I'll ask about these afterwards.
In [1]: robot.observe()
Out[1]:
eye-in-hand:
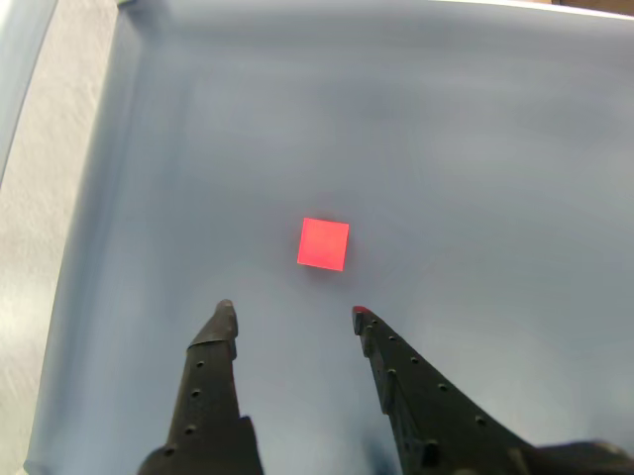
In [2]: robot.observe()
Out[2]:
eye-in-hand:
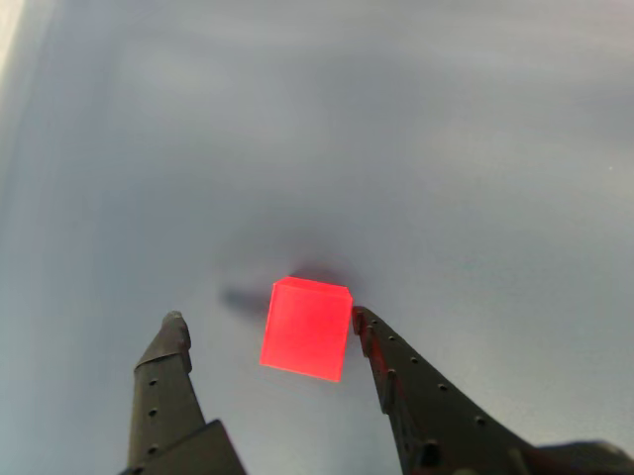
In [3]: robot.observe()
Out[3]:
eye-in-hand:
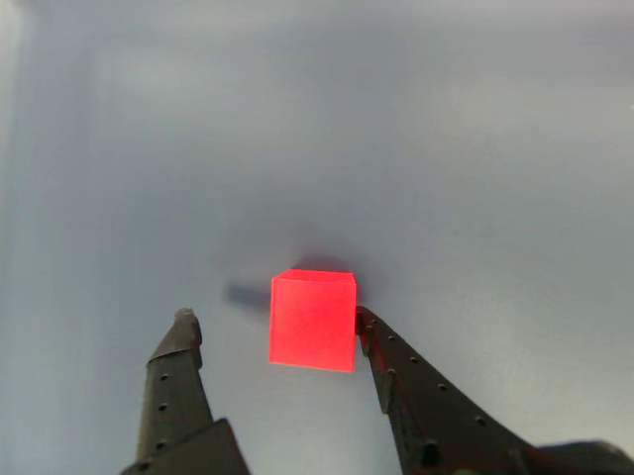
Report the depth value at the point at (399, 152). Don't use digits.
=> Fourteen centimetres
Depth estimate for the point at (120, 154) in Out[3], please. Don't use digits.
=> Fifteen centimetres
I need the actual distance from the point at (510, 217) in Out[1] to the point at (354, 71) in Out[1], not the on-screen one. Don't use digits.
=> Seventeen centimetres
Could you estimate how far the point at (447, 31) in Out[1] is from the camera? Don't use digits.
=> Nineteen centimetres
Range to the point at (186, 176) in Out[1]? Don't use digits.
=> Twenty centimetres
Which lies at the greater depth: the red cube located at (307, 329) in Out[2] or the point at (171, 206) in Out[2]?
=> The point at (171, 206) in Out[2]
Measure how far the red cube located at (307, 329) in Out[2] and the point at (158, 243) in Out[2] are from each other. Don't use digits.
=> Eleven centimetres
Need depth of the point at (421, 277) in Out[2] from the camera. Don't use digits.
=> Fifteen centimetres
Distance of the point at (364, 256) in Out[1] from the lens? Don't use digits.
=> Nineteen centimetres
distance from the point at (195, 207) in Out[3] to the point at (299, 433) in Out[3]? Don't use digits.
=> Fifteen centimetres
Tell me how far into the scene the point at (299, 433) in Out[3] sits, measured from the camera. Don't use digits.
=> Fifteen centimetres
